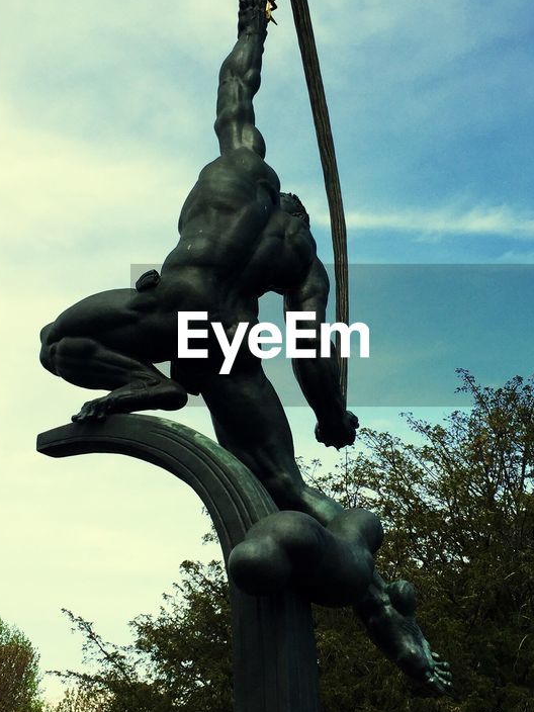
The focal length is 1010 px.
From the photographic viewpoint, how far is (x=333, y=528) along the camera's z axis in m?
5.91

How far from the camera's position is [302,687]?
17.8 ft

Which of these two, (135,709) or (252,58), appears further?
(135,709)

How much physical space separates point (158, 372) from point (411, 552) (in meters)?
13.4

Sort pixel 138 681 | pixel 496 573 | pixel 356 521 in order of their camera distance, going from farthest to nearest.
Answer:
pixel 138 681 → pixel 496 573 → pixel 356 521

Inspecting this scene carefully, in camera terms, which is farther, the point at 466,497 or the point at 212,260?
the point at 466,497

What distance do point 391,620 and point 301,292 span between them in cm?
211

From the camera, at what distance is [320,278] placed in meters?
6.57

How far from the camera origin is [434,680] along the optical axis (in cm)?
606

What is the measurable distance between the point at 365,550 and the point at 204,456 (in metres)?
1.08

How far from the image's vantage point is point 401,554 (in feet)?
59.6

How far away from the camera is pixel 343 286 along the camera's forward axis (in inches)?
276

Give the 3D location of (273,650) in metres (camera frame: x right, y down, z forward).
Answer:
(0.04, 1.57, 5.40)

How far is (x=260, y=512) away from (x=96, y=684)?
16.7m

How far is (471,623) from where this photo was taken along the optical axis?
17304mm

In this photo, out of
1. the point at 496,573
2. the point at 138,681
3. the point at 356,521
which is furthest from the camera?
the point at 138,681

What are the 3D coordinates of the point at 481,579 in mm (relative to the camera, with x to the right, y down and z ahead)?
(3630, 3763, 17082)

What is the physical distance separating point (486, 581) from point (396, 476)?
3.07m

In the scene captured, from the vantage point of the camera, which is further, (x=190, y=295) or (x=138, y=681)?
(x=138, y=681)

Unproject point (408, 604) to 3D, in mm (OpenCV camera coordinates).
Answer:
(857, 1507, 6151)

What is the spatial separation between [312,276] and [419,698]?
36.2 feet

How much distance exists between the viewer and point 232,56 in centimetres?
695

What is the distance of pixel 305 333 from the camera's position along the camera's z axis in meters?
6.45
